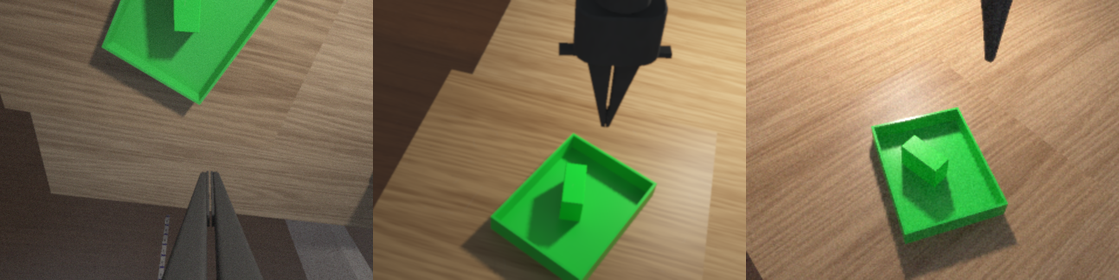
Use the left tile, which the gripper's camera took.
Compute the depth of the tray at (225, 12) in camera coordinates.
roughly 269mm
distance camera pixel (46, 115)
roughly 379mm
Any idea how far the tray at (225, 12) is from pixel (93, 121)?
roughly 272mm
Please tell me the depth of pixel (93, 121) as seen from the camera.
roughly 383mm
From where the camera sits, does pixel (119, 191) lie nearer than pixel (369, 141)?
no
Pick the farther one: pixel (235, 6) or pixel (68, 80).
pixel (68, 80)
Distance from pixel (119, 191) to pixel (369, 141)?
roughly 516mm
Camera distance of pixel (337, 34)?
roughly 279mm
